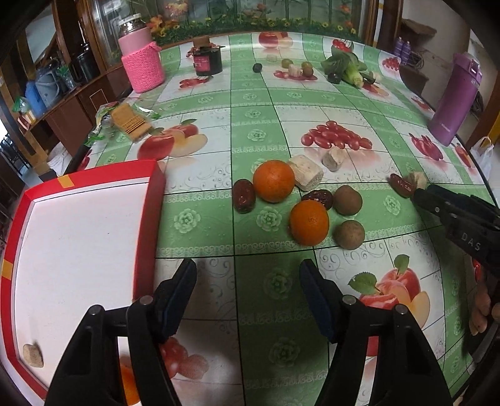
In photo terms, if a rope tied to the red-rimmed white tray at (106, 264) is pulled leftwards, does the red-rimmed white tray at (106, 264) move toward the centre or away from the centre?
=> away from the centre
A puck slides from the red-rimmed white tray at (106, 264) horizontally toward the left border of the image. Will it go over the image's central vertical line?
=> no
